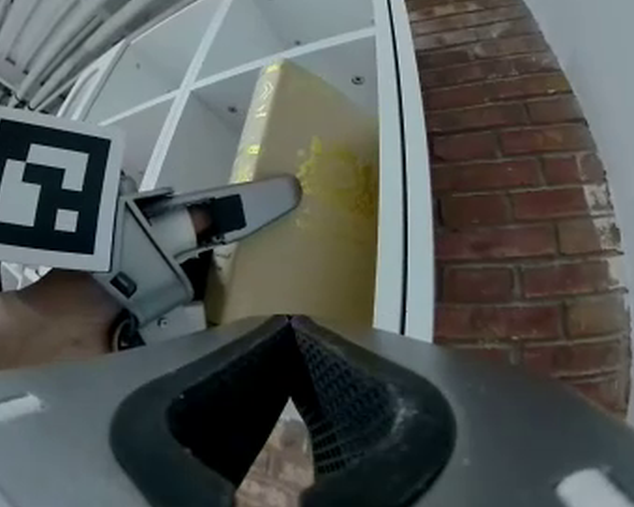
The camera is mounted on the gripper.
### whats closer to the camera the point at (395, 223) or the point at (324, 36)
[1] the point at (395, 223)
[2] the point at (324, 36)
1

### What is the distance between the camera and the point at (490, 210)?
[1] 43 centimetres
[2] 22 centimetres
1

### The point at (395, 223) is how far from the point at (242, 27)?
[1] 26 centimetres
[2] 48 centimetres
2

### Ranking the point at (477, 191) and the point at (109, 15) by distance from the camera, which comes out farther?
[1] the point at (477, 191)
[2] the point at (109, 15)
2

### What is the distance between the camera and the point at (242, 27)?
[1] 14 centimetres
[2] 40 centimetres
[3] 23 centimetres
2

